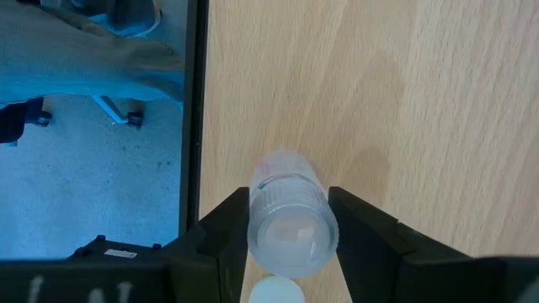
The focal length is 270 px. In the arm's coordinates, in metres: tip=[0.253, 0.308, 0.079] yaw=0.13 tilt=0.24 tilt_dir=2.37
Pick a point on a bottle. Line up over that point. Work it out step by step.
Bottle: pixel (292, 231)
Spot straight below the gripper: (295, 198)
Gap right in the image ≈ 0.001 m
Gap up in the image ≈ -0.002 m
Image right, in the arm's axes = (cos(yaw), sin(yaw)) = (cos(0.13), sin(0.13)) = (0.992, 0.130)
Image up, in the arm's axes = (-sin(yaw), cos(yaw)) = (-0.130, 0.992)
Move = gap right × image right + gap up × image up = 0.001 × (0.992, 0.130) + (-0.002) × (-0.130, 0.992) = (0.001, -0.002) m
Goal = tip + move = (0.253, 0.308) + (0.001, -0.002) = (0.254, 0.306) m
Distance to move = √(0.001² + (-0.002)²) = 0.002 m
Lined up to begin with (within 0.02 m)? 0.002 < 0.02, so yes
